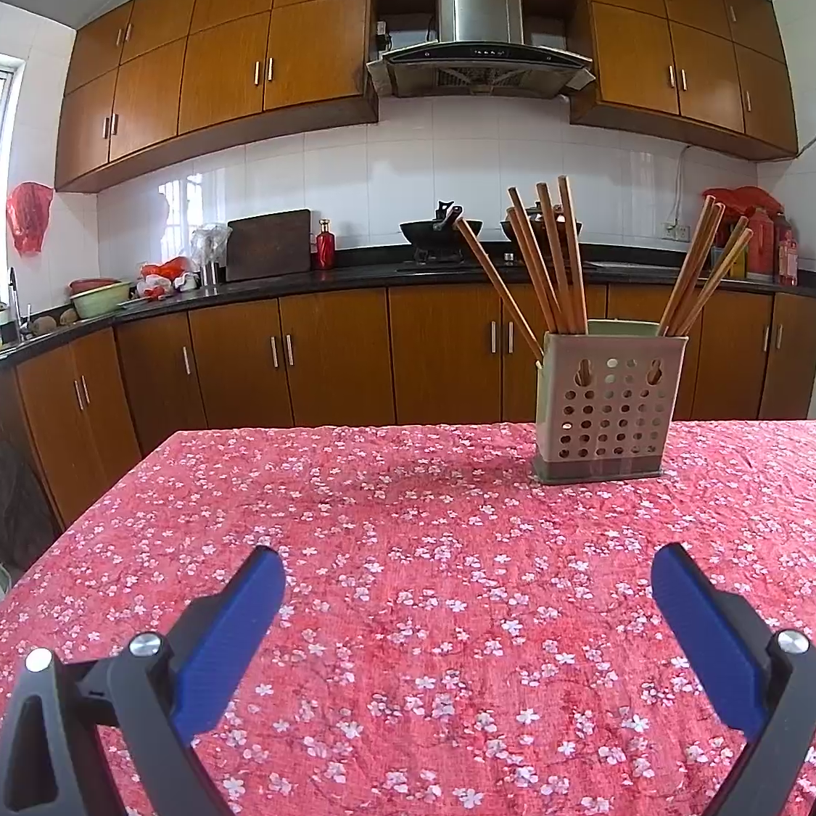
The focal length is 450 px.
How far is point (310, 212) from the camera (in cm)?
177.3
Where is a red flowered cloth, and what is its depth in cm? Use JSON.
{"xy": [469, 688], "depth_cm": 21.3}
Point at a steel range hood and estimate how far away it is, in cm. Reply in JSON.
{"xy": [481, 53], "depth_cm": 121.8}
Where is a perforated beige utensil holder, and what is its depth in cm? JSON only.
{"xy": [606, 394], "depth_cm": 39.0}
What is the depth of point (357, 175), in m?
1.759
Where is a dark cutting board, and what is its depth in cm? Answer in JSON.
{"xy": [268, 246], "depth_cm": 177.3}
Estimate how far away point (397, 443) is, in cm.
50.5
